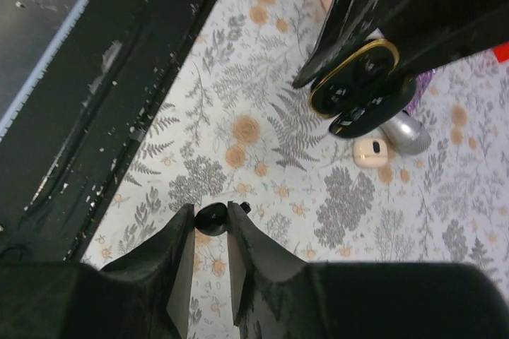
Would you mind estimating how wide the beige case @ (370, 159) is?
49 millimetres.

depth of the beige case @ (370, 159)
445 millimetres.

